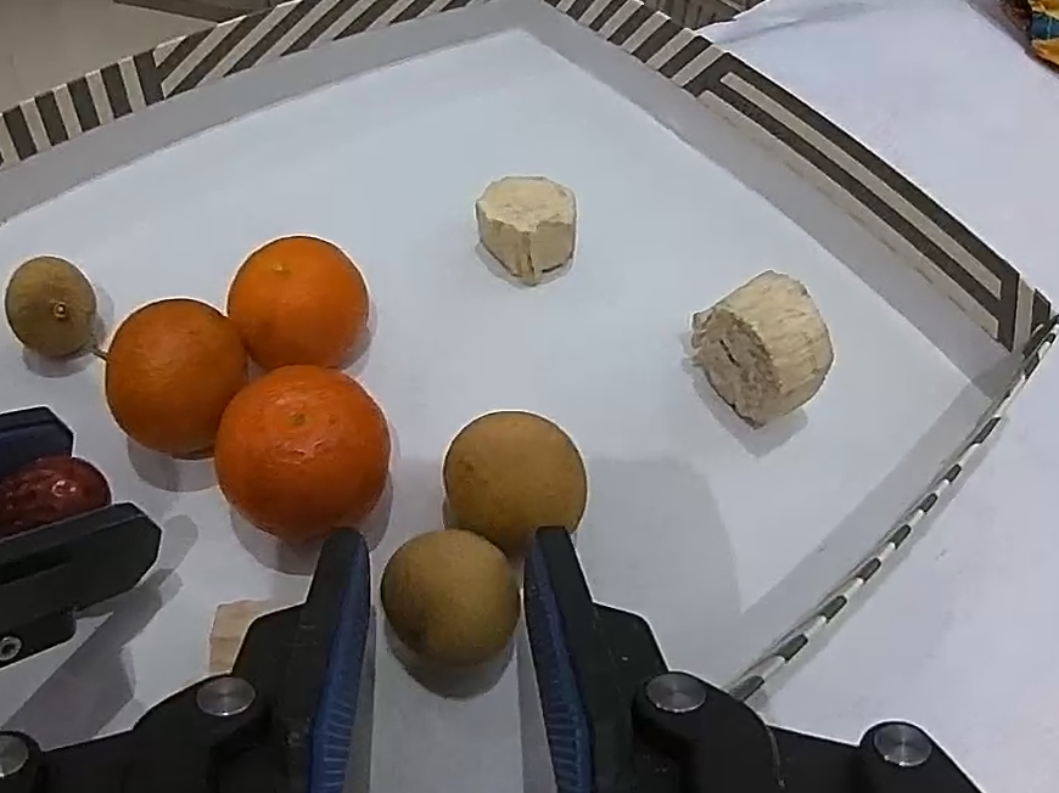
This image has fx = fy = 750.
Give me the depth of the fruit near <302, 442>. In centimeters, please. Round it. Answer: 13 cm.
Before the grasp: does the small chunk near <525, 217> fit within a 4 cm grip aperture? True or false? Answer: True.
